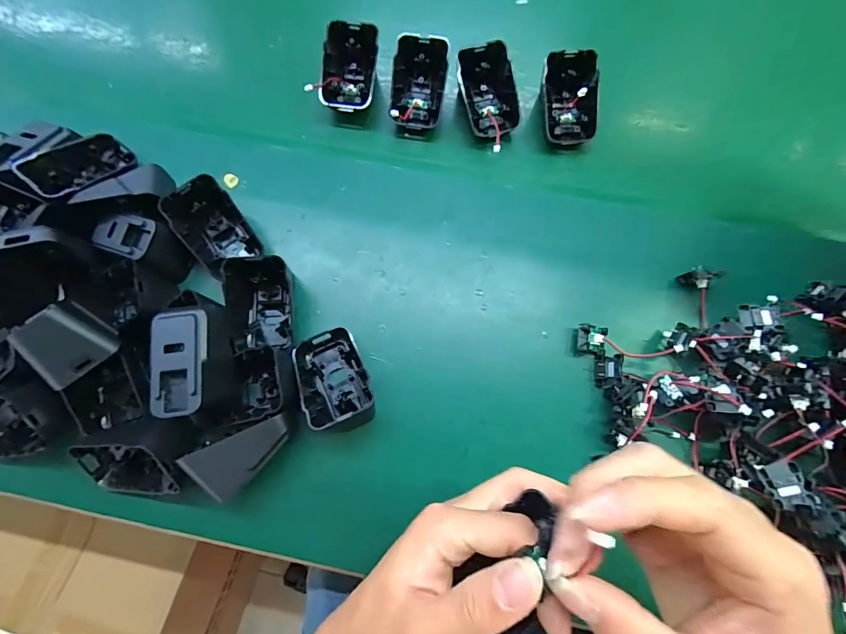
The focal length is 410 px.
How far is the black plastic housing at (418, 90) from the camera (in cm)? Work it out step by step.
Edges: (417, 34), (408, 134)
Real size ≈ 8.4 cm
Apparent size = √((417 - 408)² + (134 - 34)²) = 100 px
Depth = focal length · real size / apparent size = 410 · 8.4 / 100 = 34.4 cm
